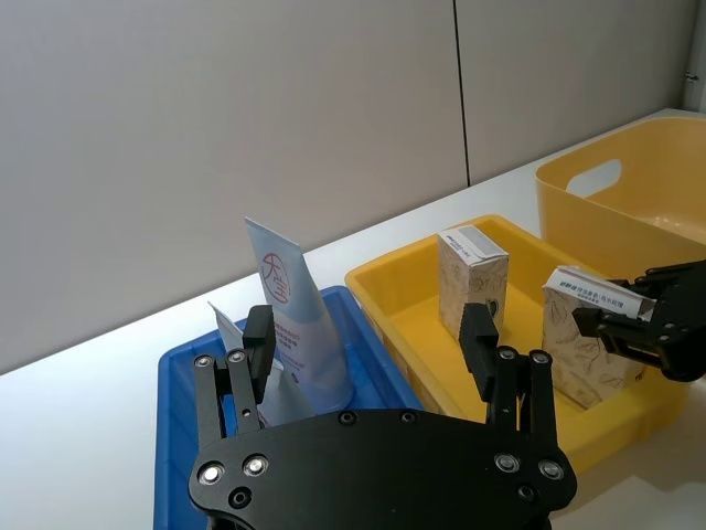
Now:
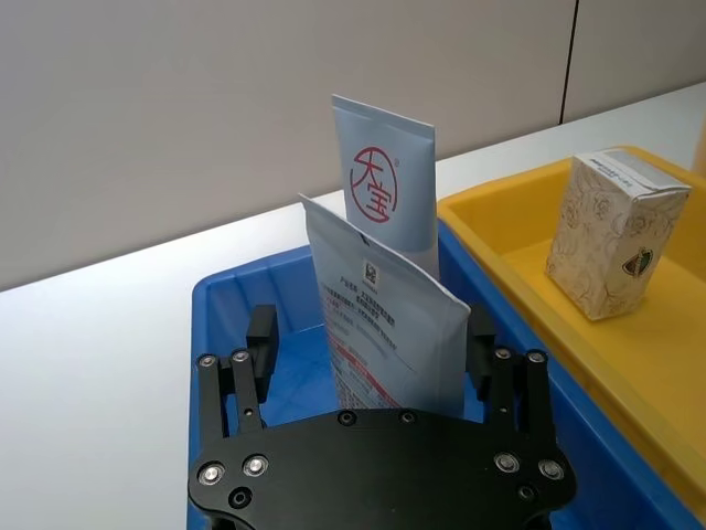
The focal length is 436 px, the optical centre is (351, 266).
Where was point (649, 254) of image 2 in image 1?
[494, 302]
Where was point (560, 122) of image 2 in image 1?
[468, 184]
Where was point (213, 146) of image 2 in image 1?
[172, 239]
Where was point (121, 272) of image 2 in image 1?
[100, 350]
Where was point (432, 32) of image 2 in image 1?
[344, 131]
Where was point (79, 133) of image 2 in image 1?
[61, 242]
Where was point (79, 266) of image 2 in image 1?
[64, 348]
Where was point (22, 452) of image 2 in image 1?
[25, 507]
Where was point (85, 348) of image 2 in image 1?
[73, 417]
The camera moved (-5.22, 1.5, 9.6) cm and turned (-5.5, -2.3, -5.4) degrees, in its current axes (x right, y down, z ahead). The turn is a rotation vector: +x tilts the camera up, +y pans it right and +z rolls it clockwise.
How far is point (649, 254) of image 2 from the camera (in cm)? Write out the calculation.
In image 1: (494, 302)
Lens distortion: small
With the camera's turn undone = (494, 302) rotated by (5.5, 2.3, 5.4) degrees = (511, 275)
Disparity in x = 511 - 649 = -138 px
Pixels from centre = 511 - 351 = 160 px
Depth = (focal length × move right - pixels from centre × move ahead) / disparity = (436 × (-5.22) - 160 × 9.6) / (-138) = (-2275.92 - 1536) / (-138) = -3811.92 / (-138) = 27.6 cm
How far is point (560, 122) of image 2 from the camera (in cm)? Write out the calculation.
In image 1: (468, 184)
Lens distortion: small
With the camera's turn undone = (468, 184) rotated by (5.5, 2.3, 5.4) degrees = (499, 151)
Disparity in x = 499 - 560 = -61 px
Pixels from centre = 499 - 351 = 148 px
Depth = (focal length × move right - pixels from centre × move ahead) / disparity = (436 × (-5.22) - 148 × 9.6) / (-61) = (-2275.92 - 1420.8) / (-61) = -3696.72 / (-61) = 60.6 cm
